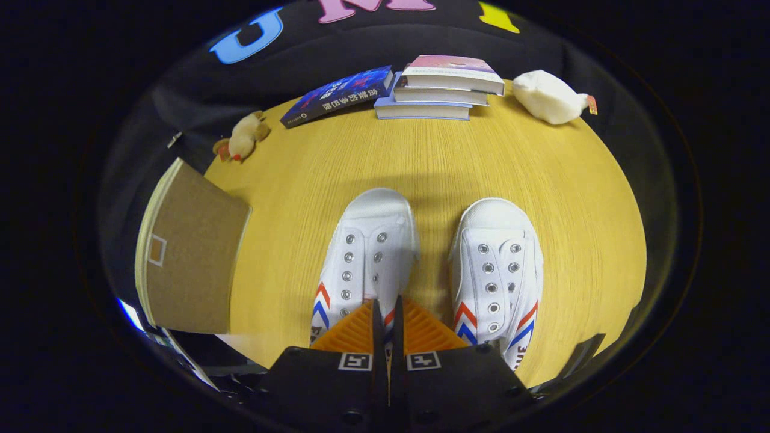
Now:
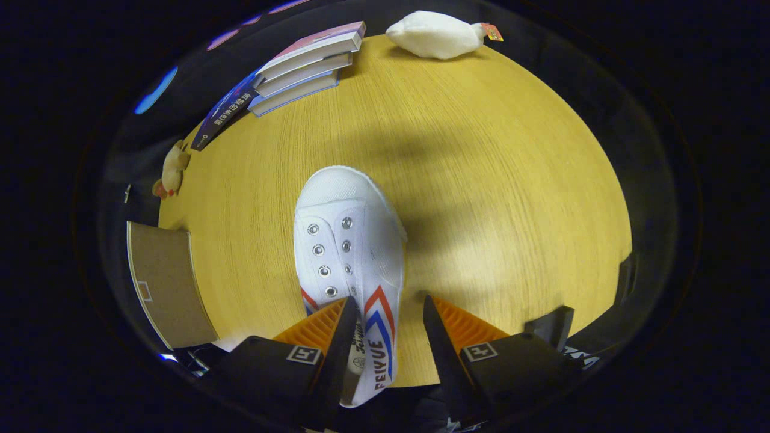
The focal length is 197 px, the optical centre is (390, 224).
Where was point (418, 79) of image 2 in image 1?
[539, 139]
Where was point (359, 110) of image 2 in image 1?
[499, 152]
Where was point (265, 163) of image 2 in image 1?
[398, 168]
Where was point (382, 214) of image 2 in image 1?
moved
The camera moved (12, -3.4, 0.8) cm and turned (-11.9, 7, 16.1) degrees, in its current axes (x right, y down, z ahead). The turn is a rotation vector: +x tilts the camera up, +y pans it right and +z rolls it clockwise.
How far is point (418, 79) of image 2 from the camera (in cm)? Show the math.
Same point in image 1: (539, 139)
Lens distortion: too large to triangulate
Estimated depth ≈ 20.1 cm
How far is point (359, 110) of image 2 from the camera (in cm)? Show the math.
Same point in image 1: (499, 152)
Lens distortion: too large to triangulate
Estimated depth ≈ 20.5 cm
